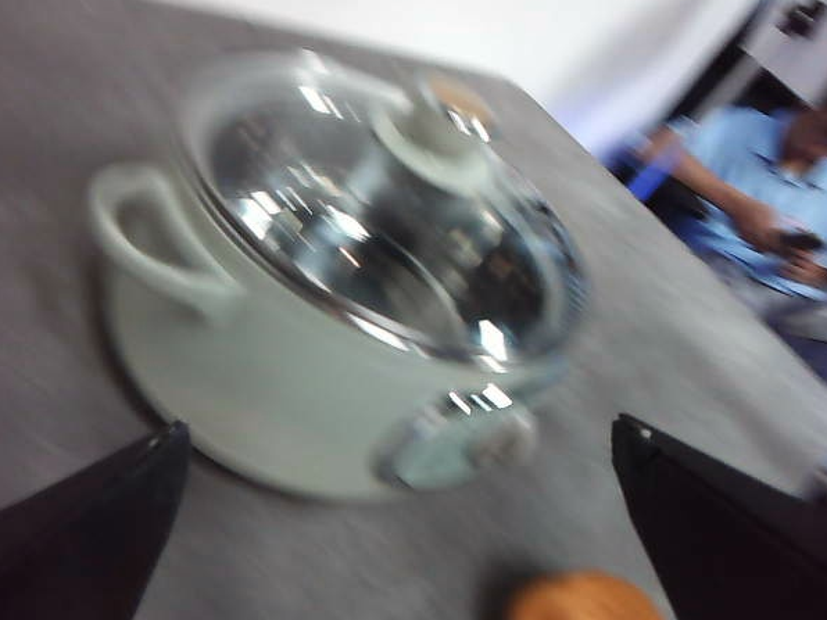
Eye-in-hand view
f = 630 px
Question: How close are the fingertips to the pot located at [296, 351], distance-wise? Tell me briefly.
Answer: My estimate: 5.0 inches.

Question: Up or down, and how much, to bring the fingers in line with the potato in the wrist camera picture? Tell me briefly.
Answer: Approximately 7.2 inches down.

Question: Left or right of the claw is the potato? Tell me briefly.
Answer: My answer: right.

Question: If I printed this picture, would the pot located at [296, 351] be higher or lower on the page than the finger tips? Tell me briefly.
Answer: The pot located at [296, 351] is higher in the picture.

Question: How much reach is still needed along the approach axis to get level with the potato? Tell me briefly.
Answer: Approx. 5.2 inches.

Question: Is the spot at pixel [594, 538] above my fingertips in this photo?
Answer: No.

